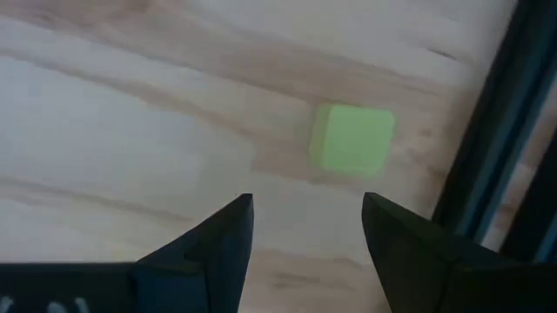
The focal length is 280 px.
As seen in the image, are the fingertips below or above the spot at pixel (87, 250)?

Above.

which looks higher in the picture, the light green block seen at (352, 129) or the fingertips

The light green block seen at (352, 129).

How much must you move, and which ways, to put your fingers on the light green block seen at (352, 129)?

Right 2.1 centimetres, up 2.4 centimetres, forward 2.5 centimetres.

